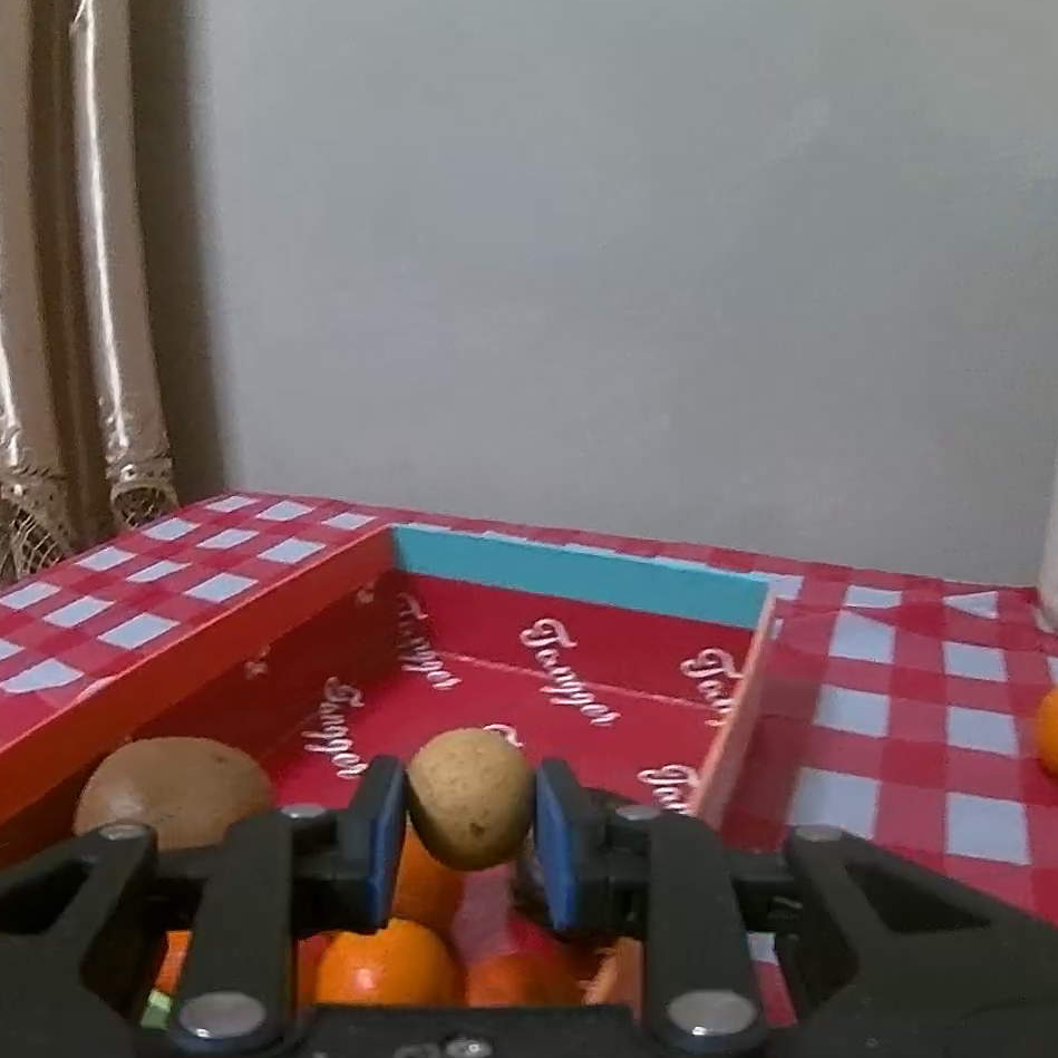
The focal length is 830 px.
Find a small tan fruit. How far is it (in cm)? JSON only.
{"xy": [472, 795], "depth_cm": 12.2}
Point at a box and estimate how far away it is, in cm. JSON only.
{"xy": [579, 575], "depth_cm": 32.7}
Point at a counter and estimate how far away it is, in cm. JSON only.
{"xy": [991, 716], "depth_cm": 29.0}
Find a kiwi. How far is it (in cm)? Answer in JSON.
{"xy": [172, 792], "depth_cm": 20.5}
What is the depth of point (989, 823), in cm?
23.2
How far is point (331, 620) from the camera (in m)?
0.33
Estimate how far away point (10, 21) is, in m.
0.49
